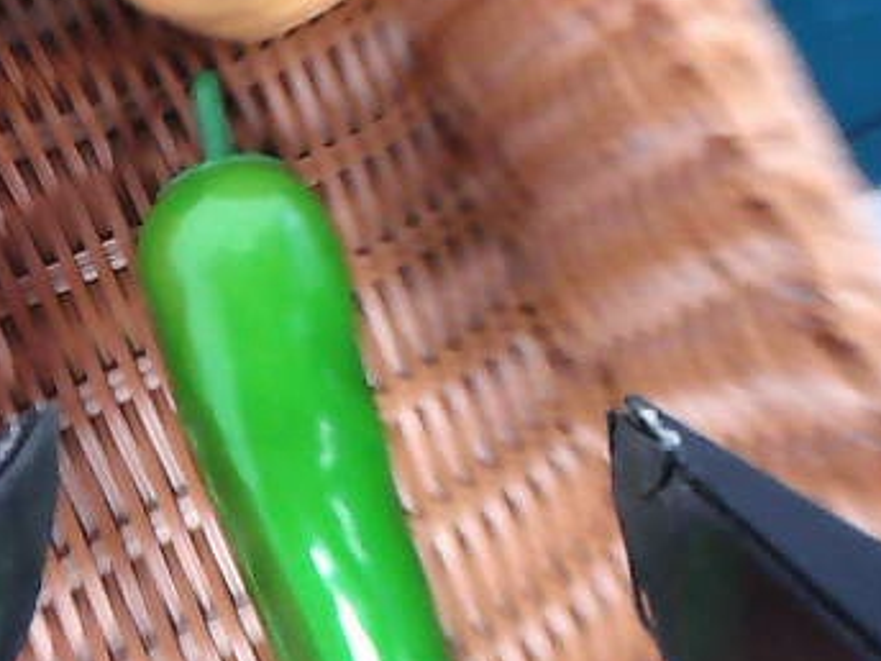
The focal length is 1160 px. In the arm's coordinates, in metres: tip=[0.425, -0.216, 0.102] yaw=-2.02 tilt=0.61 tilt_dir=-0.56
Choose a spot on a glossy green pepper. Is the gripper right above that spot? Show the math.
Glossy green pepper: at (285, 462)
Going straight down, the gripper lands at: (316, 456)
Offset right in the picture ≈ -0.004 m
Offset up in the picture ≈ 0.000 m
Picture right, in the arm's axes = (cos(yaw), sin(yaw)) = (cos(-2.02), sin(-2.02)) = (-0.434, -0.901)
Picture up, in the arm's axes = (-sin(yaw), cos(yaw)) = (0.901, -0.434)
Move = offset right × picture right + offset up × picture up = -0.004 × (-0.434, -0.901) + 0.000 × (0.901, -0.434) = (0.002, 0.004) m
Target = tip + move = (0.425, -0.216) + (0.002, 0.004) = (0.427, -0.212) m
Distance to move = √(0.002² + 0.004²) = 0.004 m
Lined up (within 0.02 m)? 0.004 < 0.02, so yes
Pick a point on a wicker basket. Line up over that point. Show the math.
Wicker basket: at (628, 155)
Going straight down, the gripper lands at: (316, 456)
Offset right in the picture ≈ 0.051 m
Offset up in the picture ≈ 0.048 m
Picture right, in the arm's axes = (cos(yaw), sin(yaw)) = (cos(-2.02), sin(-2.02)) = (-0.434, -0.901)
Picture up, in the arm's axes = (-sin(yaw), cos(yaw)) = (0.901, -0.434)
Move = offset right × picture right + offset up × picture up = 0.051 × (-0.434, -0.901) + 0.048 × (0.901, -0.434) = (0.021, -0.067) m
Target = tip + move = (0.425, -0.216) + (0.021, -0.067) = (0.446, -0.283) m
Distance to move = √(0.021² + (-0.067)²) = 0.070 m
Already lined up (within 0.02 m)? 0.070 ≥ 0.02, so no
